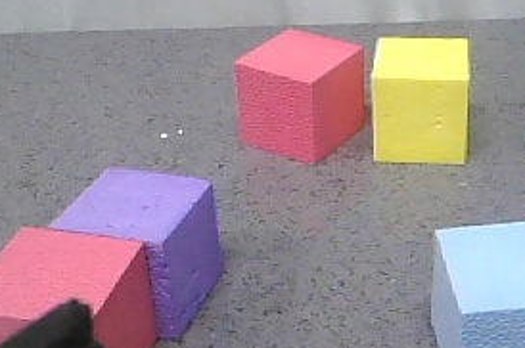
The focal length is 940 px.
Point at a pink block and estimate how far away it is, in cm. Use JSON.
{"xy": [301, 79], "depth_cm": 57.6}
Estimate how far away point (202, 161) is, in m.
0.610
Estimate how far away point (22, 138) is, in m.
0.636
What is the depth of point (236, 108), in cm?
67.0
